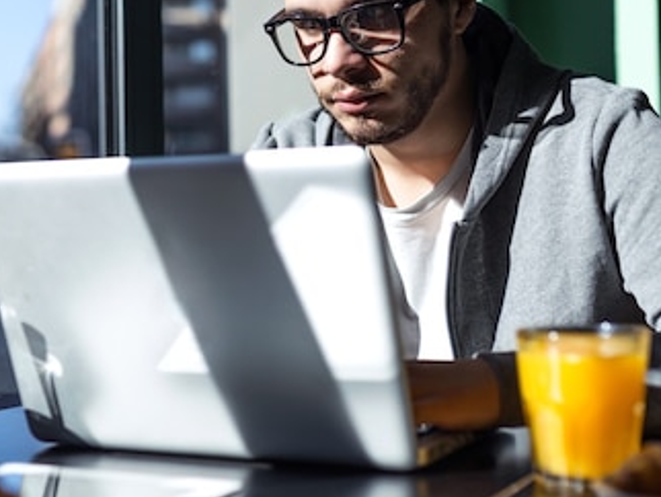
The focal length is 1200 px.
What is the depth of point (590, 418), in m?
0.750
